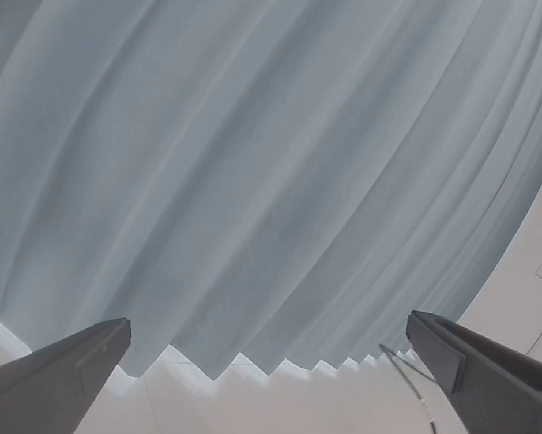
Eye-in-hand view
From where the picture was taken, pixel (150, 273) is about 51.4 centimetres away.
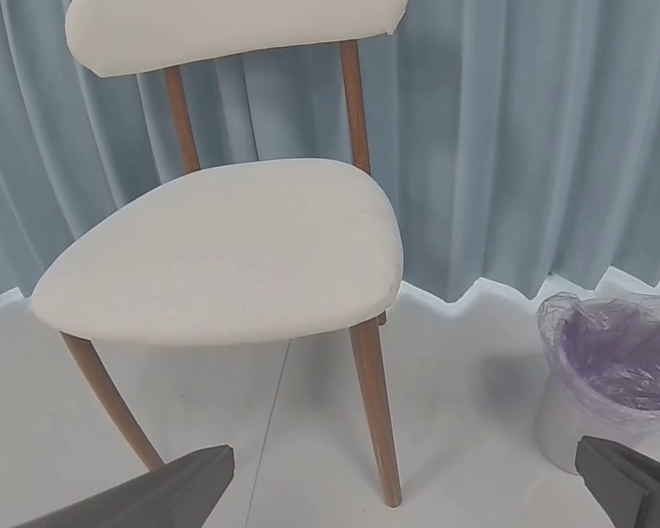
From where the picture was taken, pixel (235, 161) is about 72.0 centimetres away.
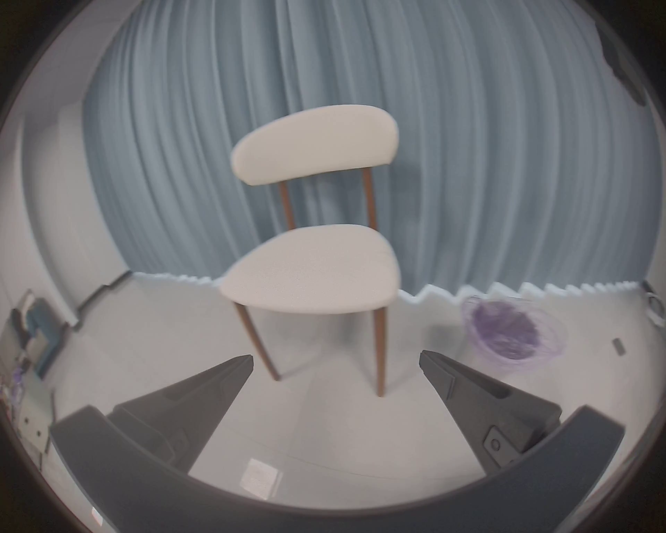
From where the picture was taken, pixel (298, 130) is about 43.1 centimetres away.
